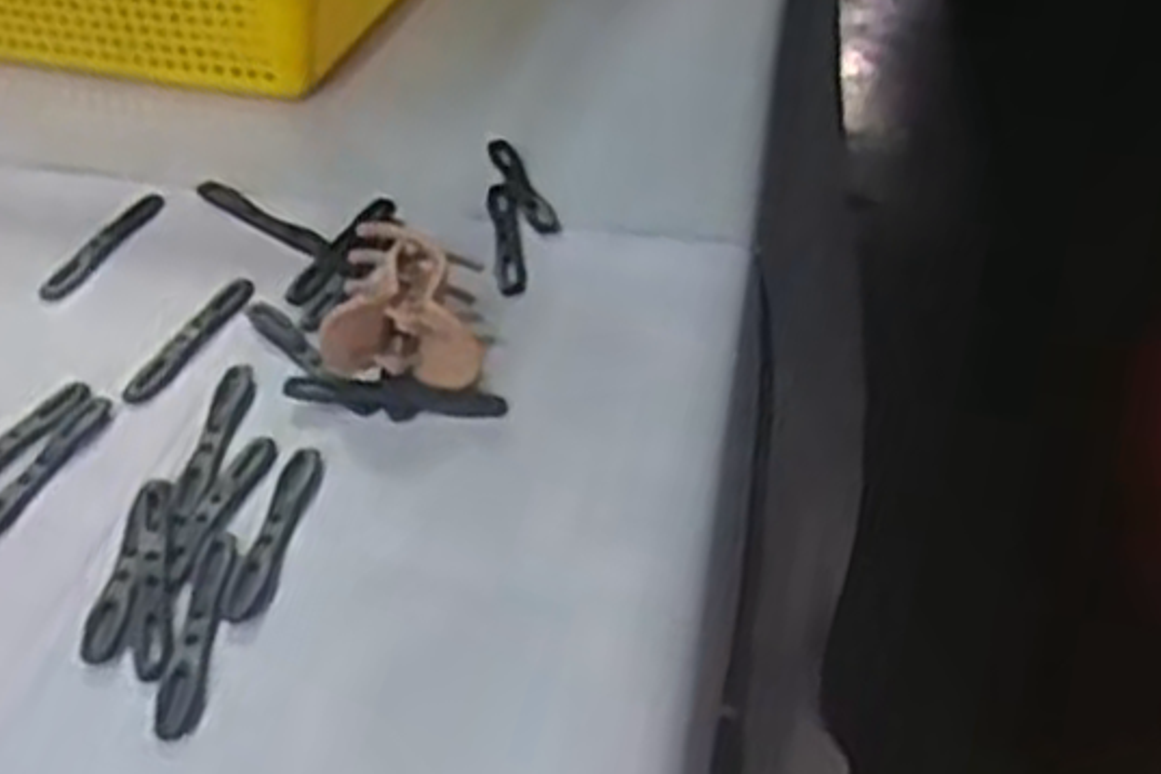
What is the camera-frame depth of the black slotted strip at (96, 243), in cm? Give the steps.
Opposite edges: (43, 301), (159, 193)
Physical size across the view ≈ 5.7 cm
Size in the image = √((159 - 43)² + (301 - 193)²) = 158 px
Focal length ≈ 1600 px
Depth = focal length · physical size / size in the image = 1600 · 5.7 / 158 = 57.7 cm
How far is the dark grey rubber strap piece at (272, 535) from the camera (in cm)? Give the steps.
Opposite edges: (316, 449), (235, 624)
Physical size across the view ≈ 5.5 cm
Size in the image = √((316 - 235)² + (624 - 449)²) = 193 px
Depth = focal length · physical size / size in the image = 1600 · 5.5 / 193 = 45.6 cm
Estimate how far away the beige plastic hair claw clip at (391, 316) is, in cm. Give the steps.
Opposite edges: (316, 339), (487, 338)
Physical size across the view ≈ 5.6 cm
Size in the image = √((487 - 316)² + (339 - 338)²) = 171 px
Depth = focal length · physical size / size in the image = 1600 · 5.6 / 171 = 52.4 cm
